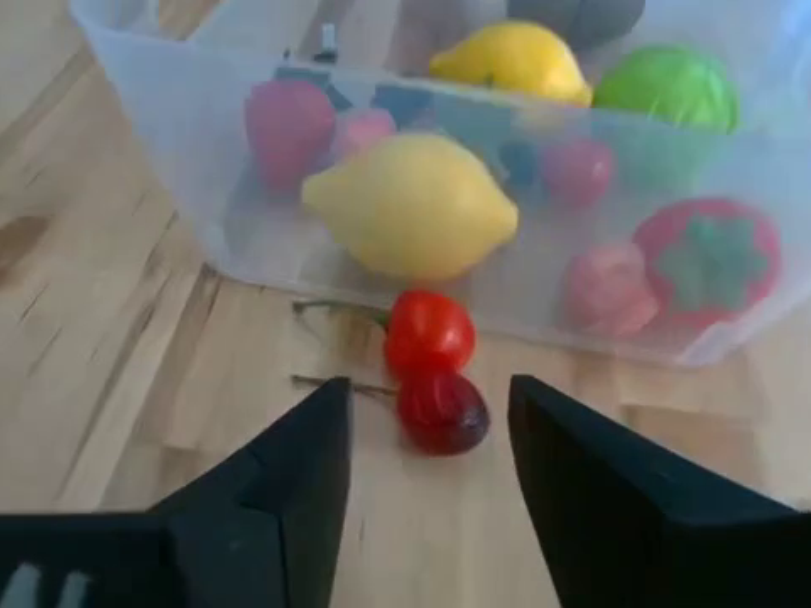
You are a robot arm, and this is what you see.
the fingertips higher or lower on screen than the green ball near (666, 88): Lower.
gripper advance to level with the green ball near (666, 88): 107 mm.
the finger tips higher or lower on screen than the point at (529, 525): Higher.
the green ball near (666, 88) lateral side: Right.
